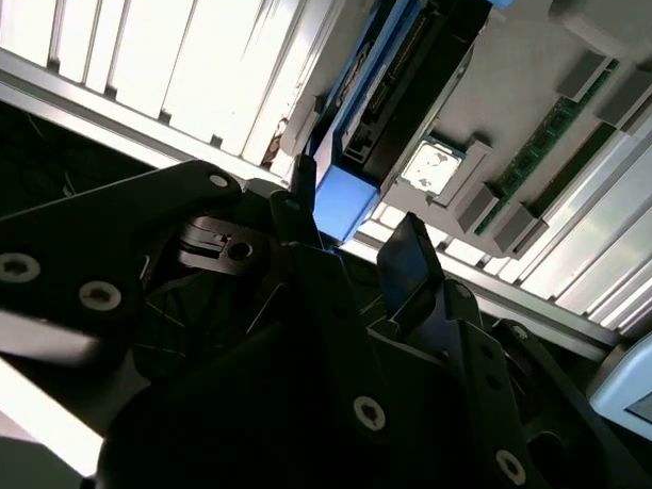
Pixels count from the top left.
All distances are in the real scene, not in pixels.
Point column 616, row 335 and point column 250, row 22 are 16.5 in apart.
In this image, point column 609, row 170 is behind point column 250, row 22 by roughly 1.9 in.
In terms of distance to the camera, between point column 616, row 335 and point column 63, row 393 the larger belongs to point column 616, row 335.
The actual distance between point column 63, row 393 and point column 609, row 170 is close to 14.5 in.
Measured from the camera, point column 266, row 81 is 11.3 in away.
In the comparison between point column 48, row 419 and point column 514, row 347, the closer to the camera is point column 48, row 419.
